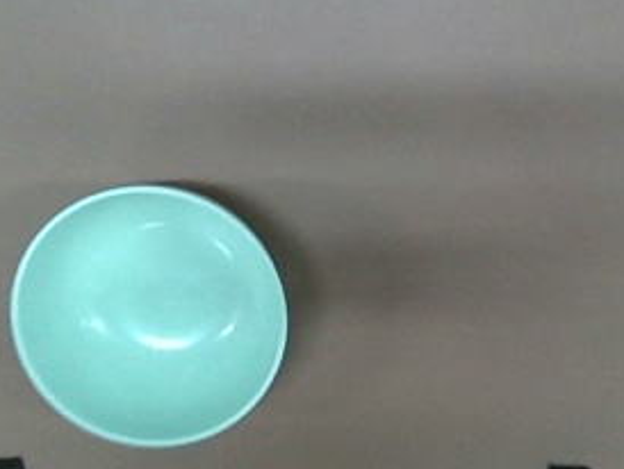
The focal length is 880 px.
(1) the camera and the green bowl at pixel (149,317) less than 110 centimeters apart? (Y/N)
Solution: Y.
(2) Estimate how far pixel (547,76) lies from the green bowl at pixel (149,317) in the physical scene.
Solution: About 248 millimeters.
